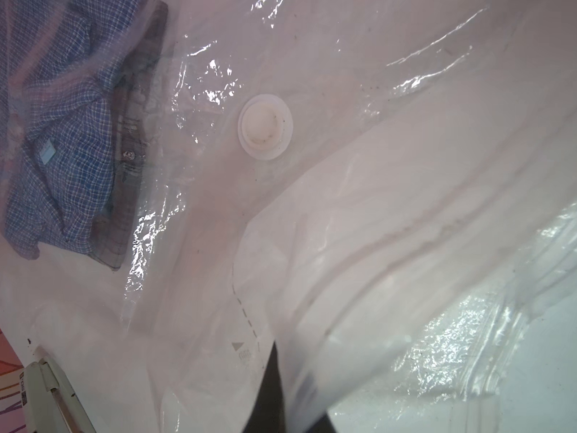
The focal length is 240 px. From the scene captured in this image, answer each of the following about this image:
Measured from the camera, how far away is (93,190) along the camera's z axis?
10.15 inches

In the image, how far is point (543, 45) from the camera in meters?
0.163

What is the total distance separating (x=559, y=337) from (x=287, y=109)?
262mm

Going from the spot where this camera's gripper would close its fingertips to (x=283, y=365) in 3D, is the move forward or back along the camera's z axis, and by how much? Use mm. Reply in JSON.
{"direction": "back", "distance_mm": 19}

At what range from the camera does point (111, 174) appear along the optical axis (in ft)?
0.844

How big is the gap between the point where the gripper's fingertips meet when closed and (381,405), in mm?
181

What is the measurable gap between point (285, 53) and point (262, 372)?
0.966 feet

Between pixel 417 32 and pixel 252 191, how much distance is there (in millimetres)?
179

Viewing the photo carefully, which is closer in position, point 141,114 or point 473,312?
point 473,312

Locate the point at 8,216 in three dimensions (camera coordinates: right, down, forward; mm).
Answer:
(-365, 0, 307)

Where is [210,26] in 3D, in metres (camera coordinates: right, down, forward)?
(-0.077, -0.174, 0.232)

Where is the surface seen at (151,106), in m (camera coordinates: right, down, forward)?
(-0.151, -0.114, 0.262)

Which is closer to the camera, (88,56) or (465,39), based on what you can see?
(465,39)

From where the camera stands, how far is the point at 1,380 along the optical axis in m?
0.410

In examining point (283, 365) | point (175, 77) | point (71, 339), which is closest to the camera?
point (283, 365)

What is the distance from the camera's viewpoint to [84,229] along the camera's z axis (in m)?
0.276

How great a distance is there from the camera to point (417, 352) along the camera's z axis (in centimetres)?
20.2

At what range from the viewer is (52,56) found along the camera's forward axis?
0.238m

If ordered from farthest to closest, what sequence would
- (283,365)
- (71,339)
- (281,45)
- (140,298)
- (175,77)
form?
1. (71,339)
2. (140,298)
3. (175,77)
4. (281,45)
5. (283,365)

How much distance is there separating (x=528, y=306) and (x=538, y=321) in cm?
1.2

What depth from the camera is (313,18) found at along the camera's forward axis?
0.204 m

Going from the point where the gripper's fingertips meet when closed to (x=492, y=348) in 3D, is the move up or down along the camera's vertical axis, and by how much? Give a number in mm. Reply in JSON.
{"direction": "down", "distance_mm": 45}

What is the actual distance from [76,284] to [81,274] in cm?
1.9

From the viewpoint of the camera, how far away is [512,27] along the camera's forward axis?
0.167 meters

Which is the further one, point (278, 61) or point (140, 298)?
point (140, 298)

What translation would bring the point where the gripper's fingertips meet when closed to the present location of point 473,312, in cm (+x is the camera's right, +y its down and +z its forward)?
(14.3, 2.0, 9.3)

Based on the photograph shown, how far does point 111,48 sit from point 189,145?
103mm
